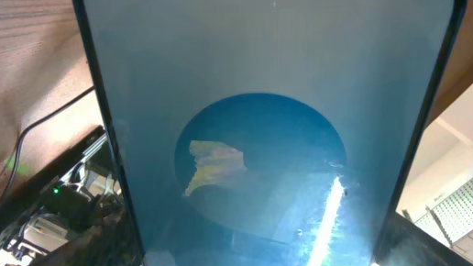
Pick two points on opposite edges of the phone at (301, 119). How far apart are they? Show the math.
Real size: about 7.7 cm
Opposite edges: (104, 119), (425, 119)
Size in pixels = 425 - 104 = 321 px
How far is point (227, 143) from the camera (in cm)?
7.4
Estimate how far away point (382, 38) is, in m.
0.06
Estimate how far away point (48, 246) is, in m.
0.49
